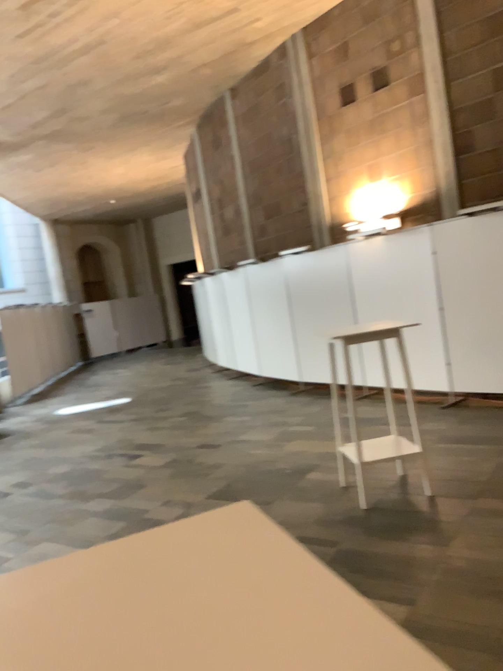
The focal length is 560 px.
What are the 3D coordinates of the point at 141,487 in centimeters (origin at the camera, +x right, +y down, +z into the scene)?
(-92, 135, 478)

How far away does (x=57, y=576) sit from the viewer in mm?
874

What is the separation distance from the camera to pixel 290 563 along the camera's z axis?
2.60 ft

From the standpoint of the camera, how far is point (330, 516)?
3.67m

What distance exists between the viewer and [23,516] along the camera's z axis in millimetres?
4566

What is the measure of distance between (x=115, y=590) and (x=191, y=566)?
4.4 inches

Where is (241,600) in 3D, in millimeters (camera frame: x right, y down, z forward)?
(-12, 352, 729)

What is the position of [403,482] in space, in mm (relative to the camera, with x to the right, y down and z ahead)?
(1105, 1111, 4062)

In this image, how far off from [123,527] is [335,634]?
12.3 ft

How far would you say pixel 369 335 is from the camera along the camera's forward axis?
12.6 feet

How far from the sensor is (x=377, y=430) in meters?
4.91

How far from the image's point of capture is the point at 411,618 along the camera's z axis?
2498 millimetres

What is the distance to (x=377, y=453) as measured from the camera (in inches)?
174

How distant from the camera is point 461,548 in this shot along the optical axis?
3062 mm
